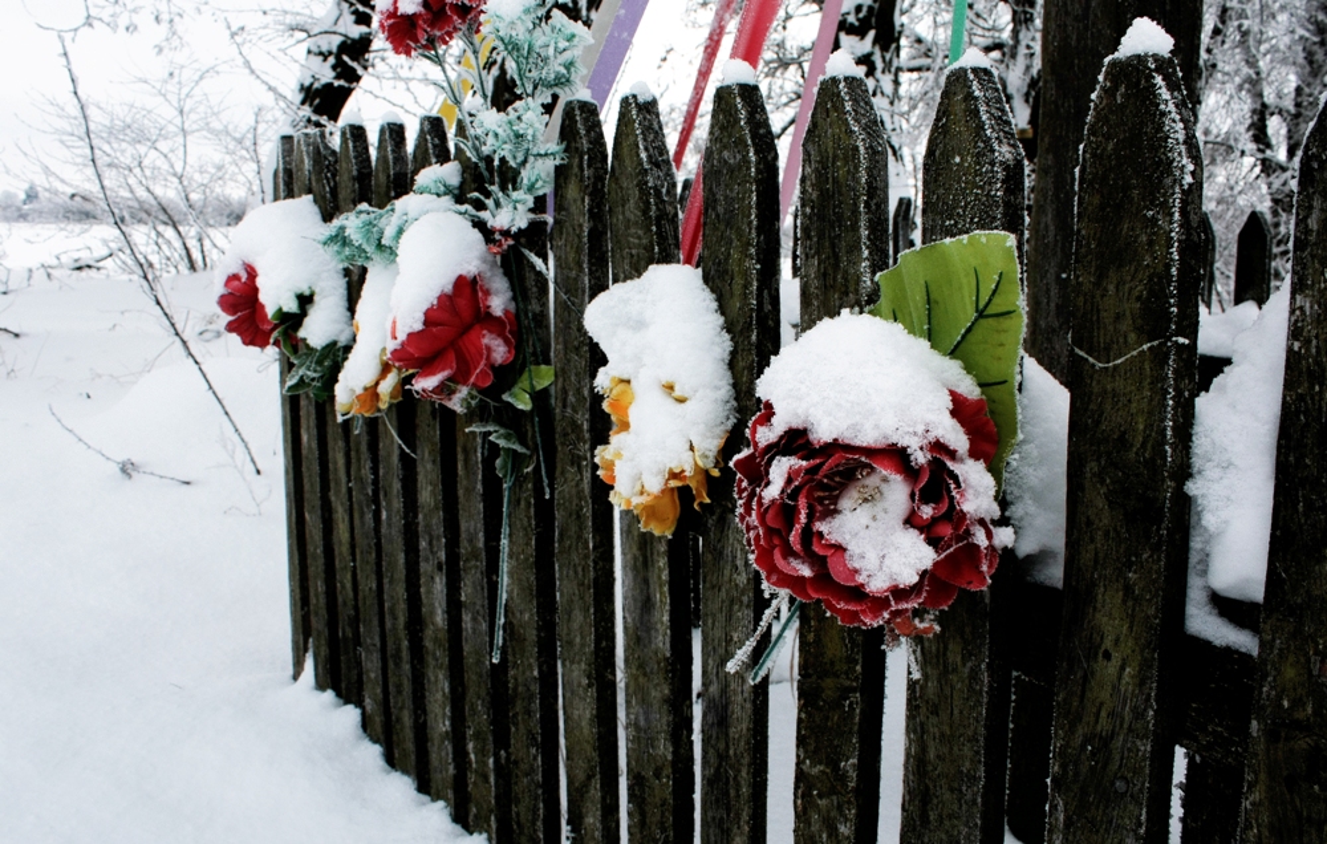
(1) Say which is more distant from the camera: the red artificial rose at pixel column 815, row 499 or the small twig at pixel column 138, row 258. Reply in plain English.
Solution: Between the small twig at pixel column 138, row 258 and the red artificial rose at pixel column 815, row 499, the one that lies farther from the camera is the small twig.
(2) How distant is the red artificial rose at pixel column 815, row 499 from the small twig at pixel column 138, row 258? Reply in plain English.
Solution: The small twig at pixel column 138, row 258 and the red artificial rose at pixel column 815, row 499 are 6.6 ft apart.
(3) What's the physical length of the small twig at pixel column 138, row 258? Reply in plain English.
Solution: The longest side of the small twig at pixel column 138, row 258 is approximately 3.2 ft.
